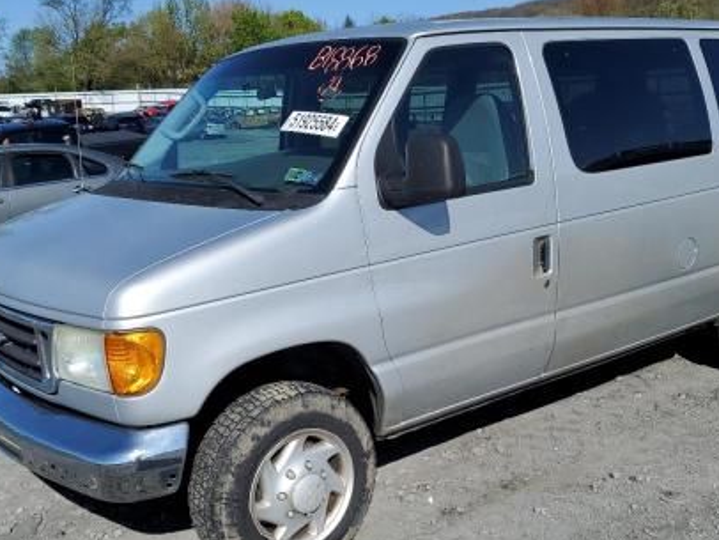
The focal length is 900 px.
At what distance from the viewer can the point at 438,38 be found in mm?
3930

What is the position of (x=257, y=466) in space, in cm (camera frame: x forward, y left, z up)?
(336, 38, -74)

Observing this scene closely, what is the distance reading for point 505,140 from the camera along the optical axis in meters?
4.07

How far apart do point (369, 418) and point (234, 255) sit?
1.19 metres

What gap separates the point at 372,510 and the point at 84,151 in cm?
857

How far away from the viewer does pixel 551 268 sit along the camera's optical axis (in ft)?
13.7

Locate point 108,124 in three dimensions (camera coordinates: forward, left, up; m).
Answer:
(37.70, 10.45, 6.05)

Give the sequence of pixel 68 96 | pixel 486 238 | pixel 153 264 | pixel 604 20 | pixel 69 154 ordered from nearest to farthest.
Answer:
pixel 153 264 → pixel 486 238 → pixel 604 20 → pixel 69 154 → pixel 68 96

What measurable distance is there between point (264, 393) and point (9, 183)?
8.16 meters

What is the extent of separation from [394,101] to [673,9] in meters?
65.6

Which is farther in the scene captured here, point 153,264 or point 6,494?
point 6,494

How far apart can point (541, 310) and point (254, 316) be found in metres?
1.52

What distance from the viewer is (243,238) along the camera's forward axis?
3299 millimetres

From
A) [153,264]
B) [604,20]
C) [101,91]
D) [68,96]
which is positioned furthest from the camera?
[101,91]

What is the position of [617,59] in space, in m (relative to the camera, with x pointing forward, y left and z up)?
(4.65, -1.31, 1.07)

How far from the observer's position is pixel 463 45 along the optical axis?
400 cm

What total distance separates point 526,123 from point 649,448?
188cm

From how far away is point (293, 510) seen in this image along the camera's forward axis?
138 inches

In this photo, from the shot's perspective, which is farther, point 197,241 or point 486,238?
point 486,238

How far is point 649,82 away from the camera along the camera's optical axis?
4779 millimetres

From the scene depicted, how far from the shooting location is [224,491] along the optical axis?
130 inches

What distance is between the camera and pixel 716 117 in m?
5.03

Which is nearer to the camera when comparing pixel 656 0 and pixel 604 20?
pixel 604 20
